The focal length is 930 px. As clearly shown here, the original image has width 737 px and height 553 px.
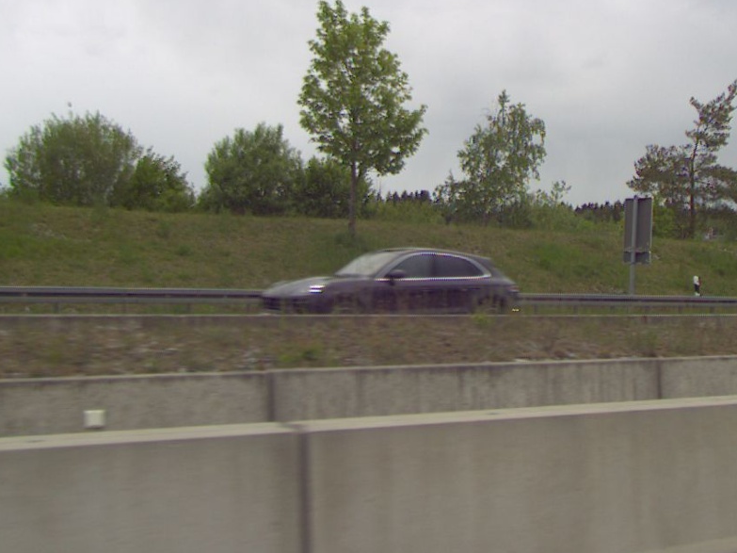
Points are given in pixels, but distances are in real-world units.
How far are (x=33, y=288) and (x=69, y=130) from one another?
10.8 metres

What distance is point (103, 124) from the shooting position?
33186 mm

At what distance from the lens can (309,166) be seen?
1427 inches

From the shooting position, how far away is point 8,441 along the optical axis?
530cm

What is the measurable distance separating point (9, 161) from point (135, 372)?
28.7 m

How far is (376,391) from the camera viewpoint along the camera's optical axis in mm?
6398

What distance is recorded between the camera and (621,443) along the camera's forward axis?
158 inches

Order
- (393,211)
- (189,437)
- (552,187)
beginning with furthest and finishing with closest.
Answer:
(552,187)
(393,211)
(189,437)

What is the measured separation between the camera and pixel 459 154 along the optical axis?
4010 centimetres

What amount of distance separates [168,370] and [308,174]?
29024 mm

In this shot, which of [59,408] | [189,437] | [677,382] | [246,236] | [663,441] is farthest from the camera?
[246,236]

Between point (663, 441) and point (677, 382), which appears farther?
point (677, 382)

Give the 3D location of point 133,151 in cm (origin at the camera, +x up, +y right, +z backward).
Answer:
(415, -811, -3259)

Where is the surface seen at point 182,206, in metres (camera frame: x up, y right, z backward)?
(2.30, -6.41, -32.37)

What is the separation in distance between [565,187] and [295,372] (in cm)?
3646

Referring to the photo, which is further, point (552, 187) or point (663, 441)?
point (552, 187)

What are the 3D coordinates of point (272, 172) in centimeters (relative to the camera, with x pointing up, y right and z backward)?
(347, -330, -3246)

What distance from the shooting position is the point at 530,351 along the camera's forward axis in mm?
7803

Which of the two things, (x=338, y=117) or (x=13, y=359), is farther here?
(x=338, y=117)

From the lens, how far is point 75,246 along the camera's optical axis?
25.0 m

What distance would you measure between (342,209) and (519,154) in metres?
9.46

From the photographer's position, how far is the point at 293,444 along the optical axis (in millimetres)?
6061

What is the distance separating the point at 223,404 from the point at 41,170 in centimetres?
2836
